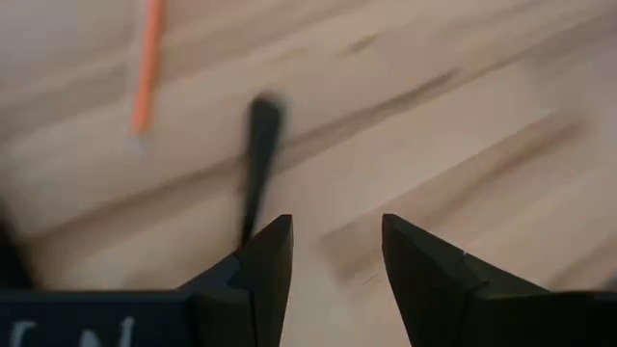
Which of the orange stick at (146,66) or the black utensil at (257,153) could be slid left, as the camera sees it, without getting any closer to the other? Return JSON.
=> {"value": "the orange stick"}
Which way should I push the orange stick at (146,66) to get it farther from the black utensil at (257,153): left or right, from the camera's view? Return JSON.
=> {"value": "left"}
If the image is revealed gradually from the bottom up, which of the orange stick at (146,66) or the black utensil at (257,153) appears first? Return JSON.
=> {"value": "the black utensil"}
